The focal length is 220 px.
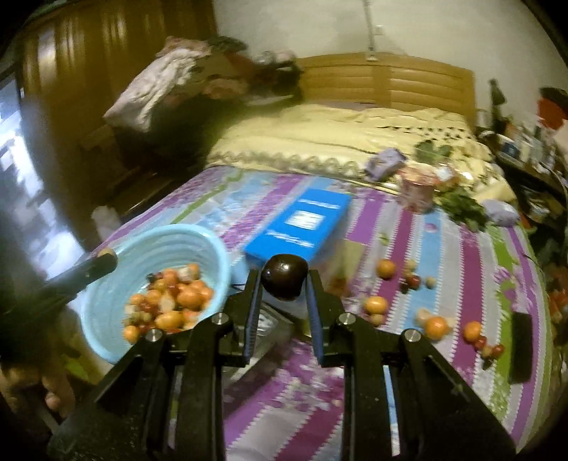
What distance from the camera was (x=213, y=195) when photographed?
30.43 inches

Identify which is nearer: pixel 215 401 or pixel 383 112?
pixel 215 401

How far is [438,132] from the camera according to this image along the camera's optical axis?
871 millimetres

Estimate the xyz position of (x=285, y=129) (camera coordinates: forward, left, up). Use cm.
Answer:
(108.8, -3.0, 51.4)

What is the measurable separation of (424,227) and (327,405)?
487 millimetres

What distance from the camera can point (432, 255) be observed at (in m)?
0.417

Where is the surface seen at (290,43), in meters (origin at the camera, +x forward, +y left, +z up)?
(1.380, -0.090, 1.560)

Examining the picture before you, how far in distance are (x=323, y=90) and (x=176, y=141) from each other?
117.9cm

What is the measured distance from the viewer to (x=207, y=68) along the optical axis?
114.1 cm

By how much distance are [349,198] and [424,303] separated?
259 mm

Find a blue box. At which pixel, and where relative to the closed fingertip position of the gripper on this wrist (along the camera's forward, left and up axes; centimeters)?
(302, 223), offset (15.2, -2.8, 3.9)

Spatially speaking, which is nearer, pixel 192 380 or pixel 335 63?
pixel 192 380

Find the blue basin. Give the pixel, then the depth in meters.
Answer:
(199, 245), 0.457 meters

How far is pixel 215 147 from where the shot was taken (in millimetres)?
1095

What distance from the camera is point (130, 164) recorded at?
1259 millimetres

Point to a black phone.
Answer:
[520,346]

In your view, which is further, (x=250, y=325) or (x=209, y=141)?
(x=209, y=141)

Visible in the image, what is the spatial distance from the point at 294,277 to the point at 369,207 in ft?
1.812

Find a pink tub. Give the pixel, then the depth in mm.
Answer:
(417,192), 507 mm

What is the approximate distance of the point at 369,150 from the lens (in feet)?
2.633

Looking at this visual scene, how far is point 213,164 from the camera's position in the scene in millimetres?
1046
